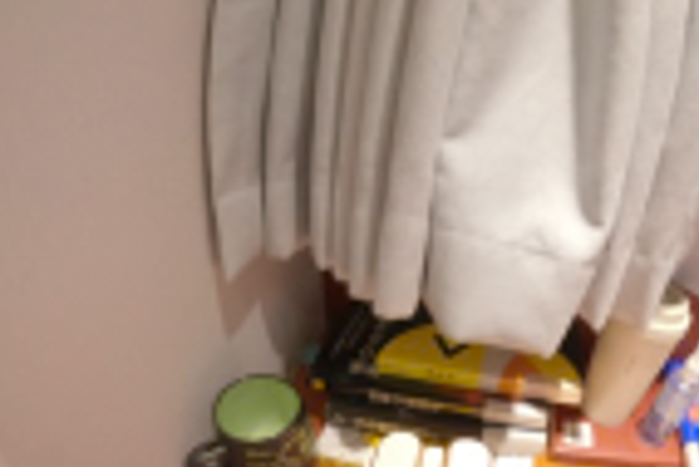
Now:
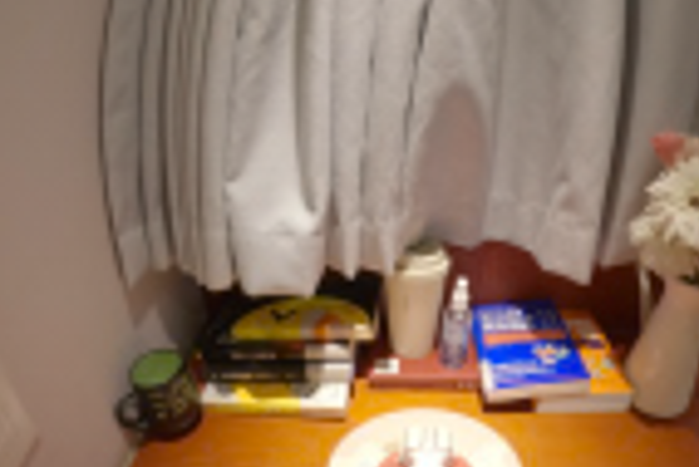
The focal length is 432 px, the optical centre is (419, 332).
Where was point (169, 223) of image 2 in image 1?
[306, 188]
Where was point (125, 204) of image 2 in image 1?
[236, 146]
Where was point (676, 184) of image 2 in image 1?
out of view
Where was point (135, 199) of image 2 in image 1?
[253, 141]
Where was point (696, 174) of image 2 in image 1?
out of view
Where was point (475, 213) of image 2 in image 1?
out of view
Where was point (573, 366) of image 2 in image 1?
out of view
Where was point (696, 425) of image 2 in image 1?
out of view
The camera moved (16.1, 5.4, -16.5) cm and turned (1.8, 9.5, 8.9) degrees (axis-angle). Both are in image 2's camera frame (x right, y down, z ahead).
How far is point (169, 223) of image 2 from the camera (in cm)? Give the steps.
In image 1: (306, 188)
Lens distortion: too large to triangulate
Depth by eye ≈ 48.0 cm
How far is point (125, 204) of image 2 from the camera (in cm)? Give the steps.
In image 1: (236, 146)
Lens distortion: too large to triangulate
Depth by eye ≈ 42.7 cm
